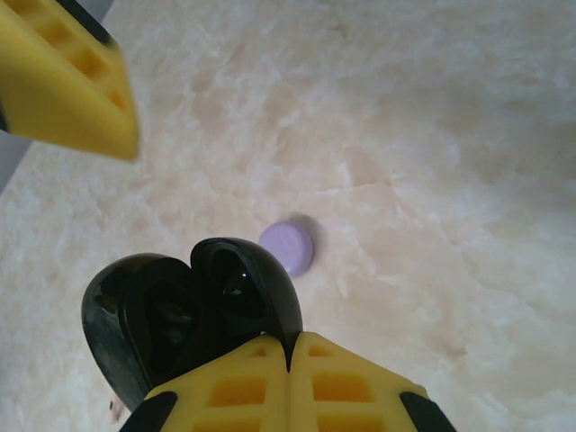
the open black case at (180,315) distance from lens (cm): 8.2
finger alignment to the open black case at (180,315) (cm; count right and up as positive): -2.6, 1.7
